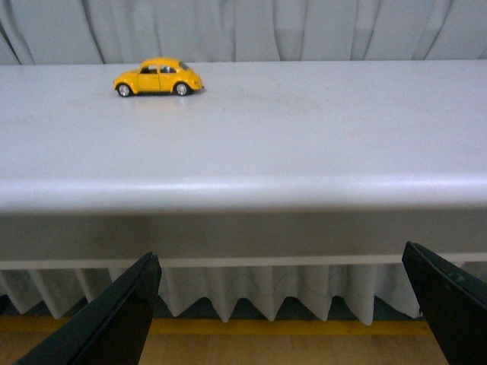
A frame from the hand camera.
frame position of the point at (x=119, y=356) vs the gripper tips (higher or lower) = lower
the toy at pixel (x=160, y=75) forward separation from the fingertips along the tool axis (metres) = 0.35
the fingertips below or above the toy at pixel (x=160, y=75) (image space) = below
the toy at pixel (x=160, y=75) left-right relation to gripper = left
